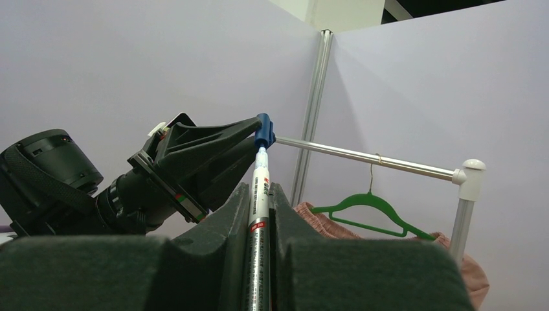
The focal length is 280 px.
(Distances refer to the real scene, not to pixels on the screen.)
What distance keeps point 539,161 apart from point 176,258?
0.719m

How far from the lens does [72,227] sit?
243 millimetres

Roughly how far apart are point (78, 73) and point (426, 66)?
79.1 cm

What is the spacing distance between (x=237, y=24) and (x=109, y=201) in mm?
634

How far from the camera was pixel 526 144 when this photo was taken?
546mm

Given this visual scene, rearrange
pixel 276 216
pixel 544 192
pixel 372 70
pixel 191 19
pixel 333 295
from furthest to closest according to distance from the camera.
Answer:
pixel 372 70
pixel 191 19
pixel 544 192
pixel 276 216
pixel 333 295

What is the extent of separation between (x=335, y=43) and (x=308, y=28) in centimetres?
10.3

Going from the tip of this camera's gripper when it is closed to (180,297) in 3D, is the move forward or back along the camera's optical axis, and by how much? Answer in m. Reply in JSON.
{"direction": "back", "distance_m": 0.102}

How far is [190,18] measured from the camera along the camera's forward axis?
0.657 m

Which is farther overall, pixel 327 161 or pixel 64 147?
pixel 327 161

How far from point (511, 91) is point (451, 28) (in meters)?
0.208

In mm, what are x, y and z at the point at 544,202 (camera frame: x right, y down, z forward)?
(514, 92, 521)

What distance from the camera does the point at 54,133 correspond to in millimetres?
252

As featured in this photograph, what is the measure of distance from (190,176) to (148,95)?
0.491m

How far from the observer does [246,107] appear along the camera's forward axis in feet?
2.628

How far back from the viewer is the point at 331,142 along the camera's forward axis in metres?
0.903

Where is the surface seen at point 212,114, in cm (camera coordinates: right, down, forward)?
(-15.8, -10.4, 73.5)

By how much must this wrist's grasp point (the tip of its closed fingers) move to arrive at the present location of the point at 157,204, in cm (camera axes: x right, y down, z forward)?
(-9.1, 2.3, 8.6)

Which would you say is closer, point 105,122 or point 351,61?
point 105,122

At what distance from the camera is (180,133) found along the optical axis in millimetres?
272

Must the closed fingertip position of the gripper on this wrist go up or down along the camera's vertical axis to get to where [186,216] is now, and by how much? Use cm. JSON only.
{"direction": "down", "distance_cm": 3.2}

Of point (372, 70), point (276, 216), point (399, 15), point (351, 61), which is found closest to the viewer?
point (276, 216)

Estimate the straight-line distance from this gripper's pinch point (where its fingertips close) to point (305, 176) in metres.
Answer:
0.830

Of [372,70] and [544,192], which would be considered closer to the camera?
[544,192]

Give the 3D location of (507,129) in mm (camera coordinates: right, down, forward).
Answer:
(489, -50, 570)

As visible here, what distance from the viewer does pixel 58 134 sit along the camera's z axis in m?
0.254

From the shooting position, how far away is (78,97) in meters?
0.544
